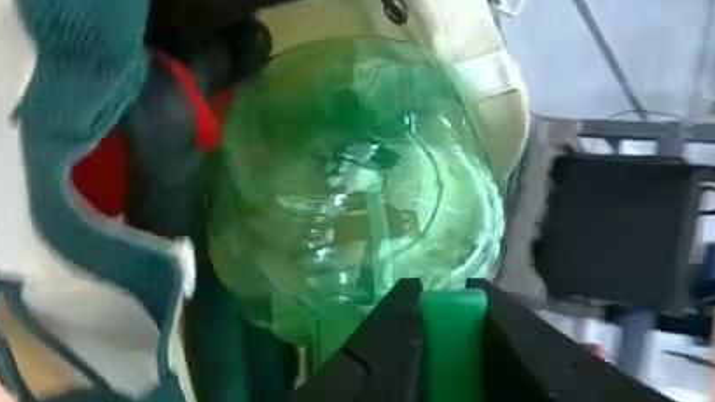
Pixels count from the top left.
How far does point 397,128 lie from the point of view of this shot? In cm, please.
14.1

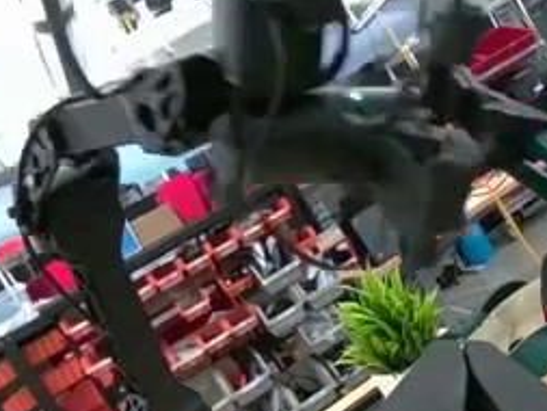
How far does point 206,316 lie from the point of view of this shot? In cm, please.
246.4

